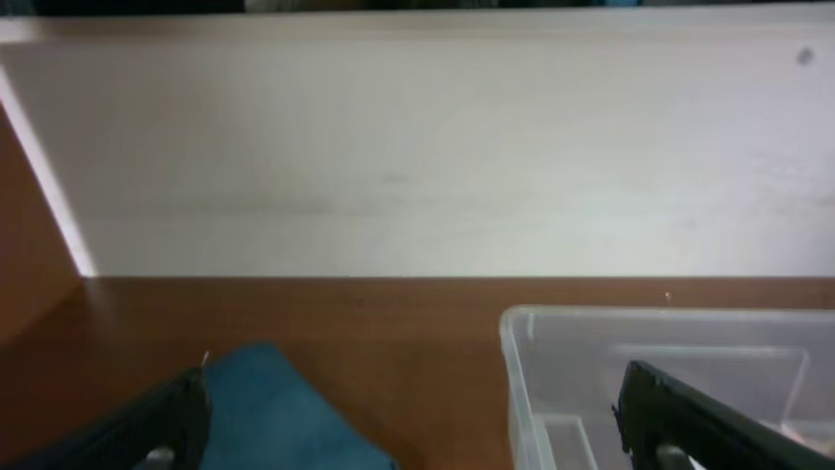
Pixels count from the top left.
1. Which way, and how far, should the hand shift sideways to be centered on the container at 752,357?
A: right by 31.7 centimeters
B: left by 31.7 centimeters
A
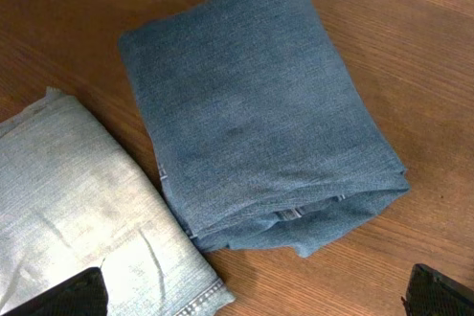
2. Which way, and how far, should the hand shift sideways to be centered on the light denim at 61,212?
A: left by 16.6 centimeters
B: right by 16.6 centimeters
A
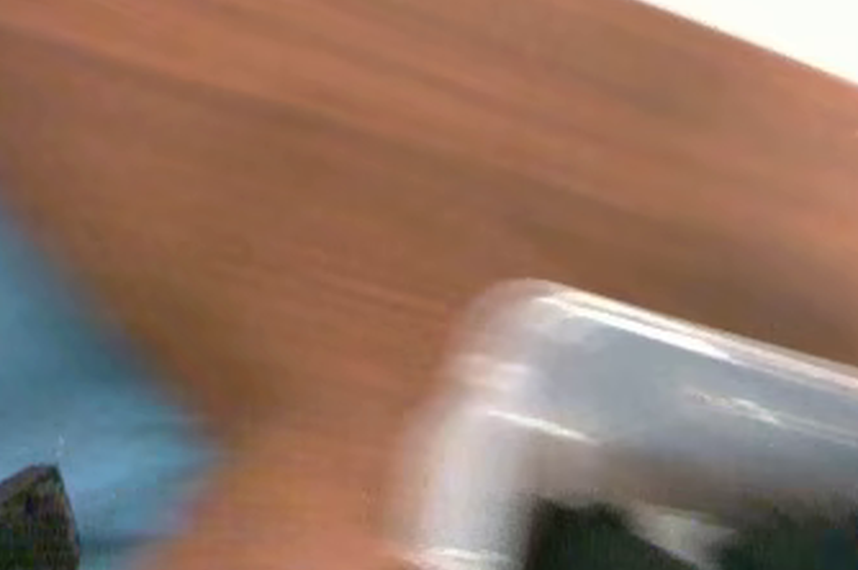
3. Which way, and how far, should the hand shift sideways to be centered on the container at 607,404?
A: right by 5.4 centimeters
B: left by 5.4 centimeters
A
